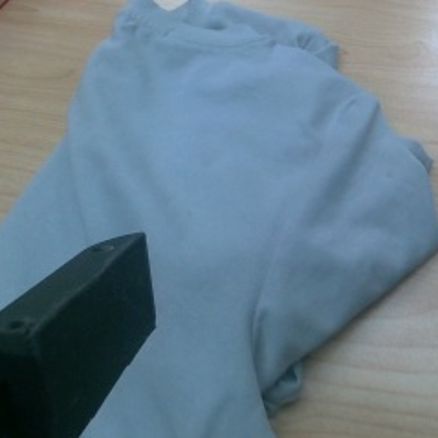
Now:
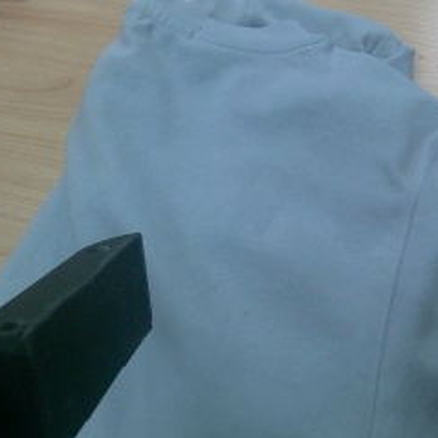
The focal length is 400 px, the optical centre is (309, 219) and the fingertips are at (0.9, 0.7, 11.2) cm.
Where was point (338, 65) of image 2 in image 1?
[277, 55]
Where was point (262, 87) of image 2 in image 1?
[218, 71]
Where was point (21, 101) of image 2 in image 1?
[31, 86]
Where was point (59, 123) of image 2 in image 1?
[61, 102]
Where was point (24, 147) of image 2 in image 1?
[33, 120]
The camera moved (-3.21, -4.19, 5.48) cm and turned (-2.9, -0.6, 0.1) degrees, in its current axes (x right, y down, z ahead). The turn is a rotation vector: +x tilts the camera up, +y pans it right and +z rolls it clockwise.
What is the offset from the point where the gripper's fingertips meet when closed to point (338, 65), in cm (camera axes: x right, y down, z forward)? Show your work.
In image 1: (277, 55)
Lens distortion: small
Corrected for the turn = (277, 55) rotated by (2.9, 0.6, -0.1) degrees = (280, 31)
Parallax in x = 280 - 338 = -58 px
Pixels from centre = 280 - 309 = -29 px
Depth = (focal length * move right - pixels from centre * move ahead) / parallax = (400 * (-3.21) - (-29) * 5.48) / (-58) = (-1284 - (-158.92)) / (-58) = -1125.08 / (-58) = 19.4 cm
Right of the camera = (x - centre x) * depth / focal length = (338 - 309) * 19.4 / 400 = 1.4 cm
Down from the camera = (y - centre y) * depth / focal length = (65 - 219) * 19.4 / 400 = -7.5 cm
From the fingertips = (right, down, depth) - fingertips = (1.4, -7.5, 19.4) - (0.9, 0.7, 11.2) = (0.5, -8.2, 8.2) cm
Would the fingertips close on that exact spot? no
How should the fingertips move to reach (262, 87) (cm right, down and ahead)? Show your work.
In image 1: (218, 71)
Lens distortion: small
Corrected for the turn = (218, 71) rotated by (2.9, 0.6, -0.1) degrees = (220, 48)
Parallax in x = 220 - 262 = -42 px
Pixels from centre = 220 - 309 = -89 px
Depth = (focal length * move right - pixels from centre * move ahead) / parallax = (400 * (-3.21) - (-89) * 5.48) / (-42) = (-1284 - (-487.72)) / (-42) = -796.28 / (-42) = 19.0 cm
Right of the camera = (x - centre x) * depth / focal length = (262 - 309) * 19.0 / 400 = -2.2 cm
Down from the camera = (y - centre y) * depth / focal length = (87 - 219) * 19.0 / 400 = -6.3 cm
From the fingertips = (right, down, depth) - fingertips = (-2.2, -6.3, 19.0) - (0.9, 0.7, 11.2) = (-3.1, -7.0, 7.8) cm
Would the fingertips close on that exact spot? no
